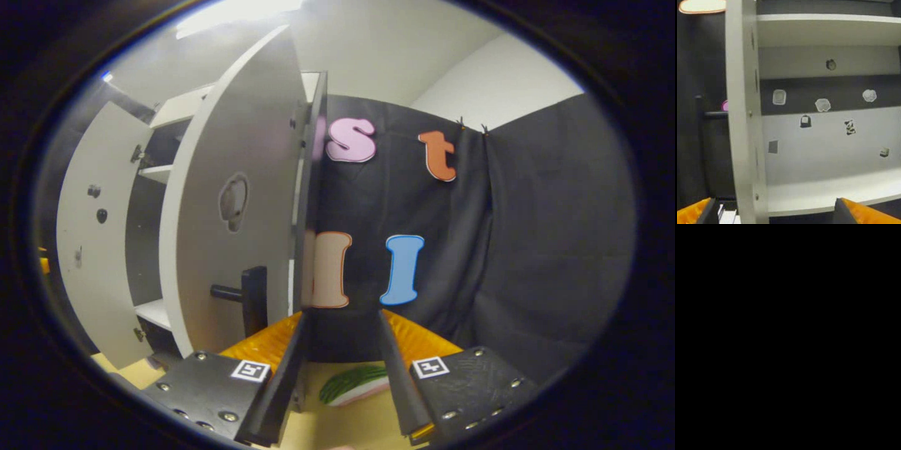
- Range to the white laminate cabinet at [850, 69]? Answer in a sentence.
- The distance between the lens and the white laminate cabinet at [850, 69] is 29.1 inches.
- From where this photo was taken, how far away is pixel [856, 49]? Answer in a sentence.
- The depth at pixel [856, 49] is 29.2 inches.
- Estimate the camera's range to pixel [885, 91]. Answer in a sentence.
- The depth at pixel [885, 91] is 29.8 inches.
- is the camera less than 69 inches away from pixel [791, 169]
True or false?
- true
- Find the depth of pixel [712, 90]. Answer in a sentence.
- Pixel [712, 90] has a depth from the camera of 30.5 inches.
- What's the camera's distance to pixel [785, 12]? Answer in a sentence.
- Pixel [785, 12] is at a depth of 27.5 inches.
